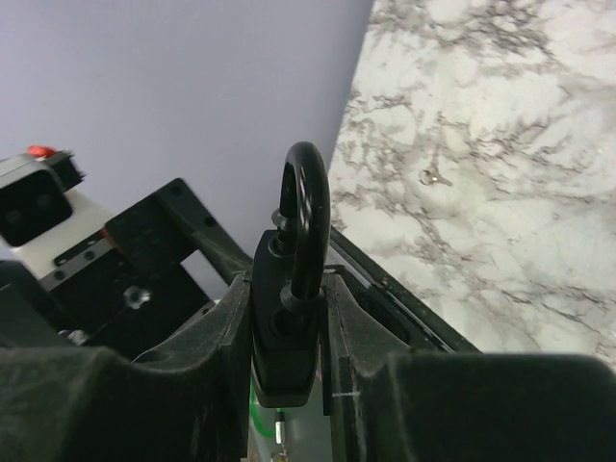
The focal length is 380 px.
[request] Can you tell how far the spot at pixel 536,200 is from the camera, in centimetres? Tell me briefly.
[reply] The spot at pixel 536,200 appears at a camera distance of 34.1 cm.
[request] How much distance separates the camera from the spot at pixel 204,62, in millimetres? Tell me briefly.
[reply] The spot at pixel 204,62 appears at a camera distance of 614 mm.
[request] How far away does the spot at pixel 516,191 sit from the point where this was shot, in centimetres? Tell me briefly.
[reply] Relative to the camera, the spot at pixel 516,191 sits at a depth of 36.0 cm.
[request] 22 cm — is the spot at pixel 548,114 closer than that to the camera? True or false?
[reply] false
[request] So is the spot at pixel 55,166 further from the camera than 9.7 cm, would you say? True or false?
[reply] true
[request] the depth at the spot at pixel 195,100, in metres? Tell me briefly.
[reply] The depth of the spot at pixel 195,100 is 0.632 m.
